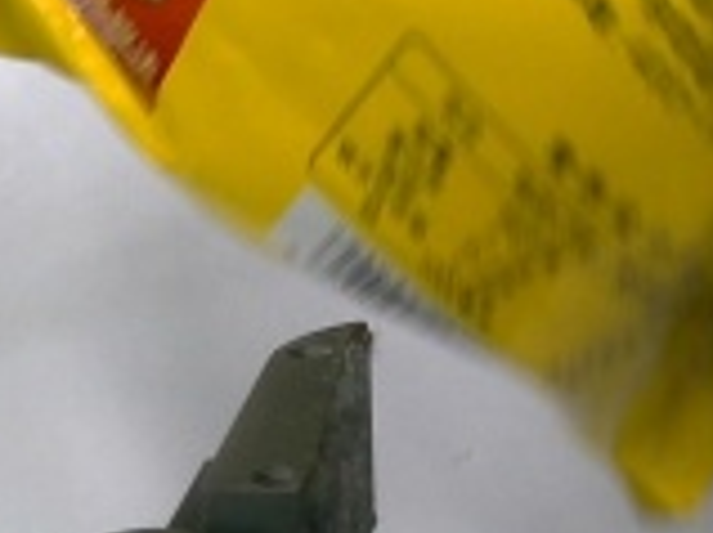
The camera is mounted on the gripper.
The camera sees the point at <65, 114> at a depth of 299mm.
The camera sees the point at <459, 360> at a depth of 188mm.
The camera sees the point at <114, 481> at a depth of 200mm.
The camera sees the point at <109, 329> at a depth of 231mm.
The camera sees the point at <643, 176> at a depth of 76mm.
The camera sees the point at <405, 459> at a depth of 178mm.
